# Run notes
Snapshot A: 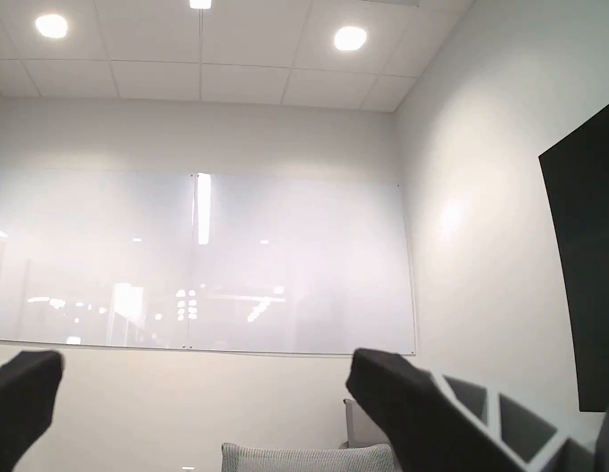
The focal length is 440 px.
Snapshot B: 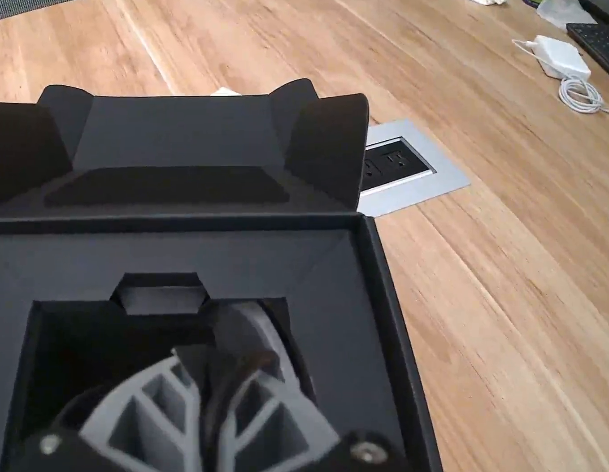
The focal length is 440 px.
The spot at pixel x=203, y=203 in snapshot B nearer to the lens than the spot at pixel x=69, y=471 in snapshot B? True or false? false
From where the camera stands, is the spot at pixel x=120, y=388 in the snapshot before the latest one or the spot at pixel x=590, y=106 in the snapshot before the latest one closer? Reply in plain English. It's the spot at pixel x=590, y=106 in the snapshot before the latest one.
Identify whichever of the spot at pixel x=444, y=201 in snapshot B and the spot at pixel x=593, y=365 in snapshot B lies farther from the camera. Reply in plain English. The spot at pixel x=444, y=201 in snapshot B, I'd say.
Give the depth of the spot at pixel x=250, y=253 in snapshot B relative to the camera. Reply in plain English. It's roughly 0.22 m from the lens.
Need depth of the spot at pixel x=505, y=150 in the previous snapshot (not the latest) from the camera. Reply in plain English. I'd say 2.21 m.
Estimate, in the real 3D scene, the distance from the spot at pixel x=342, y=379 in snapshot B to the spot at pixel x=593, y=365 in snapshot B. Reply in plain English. Straight line: 0.32 m.
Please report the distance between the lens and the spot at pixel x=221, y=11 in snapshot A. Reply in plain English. It's 2.38 m away.
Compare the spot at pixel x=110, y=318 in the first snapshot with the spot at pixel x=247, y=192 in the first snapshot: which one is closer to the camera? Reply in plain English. The spot at pixel x=110, y=318 in the first snapshot is nearer.
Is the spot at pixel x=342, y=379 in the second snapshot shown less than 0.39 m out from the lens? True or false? true
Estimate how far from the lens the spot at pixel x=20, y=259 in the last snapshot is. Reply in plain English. 0.20 m.
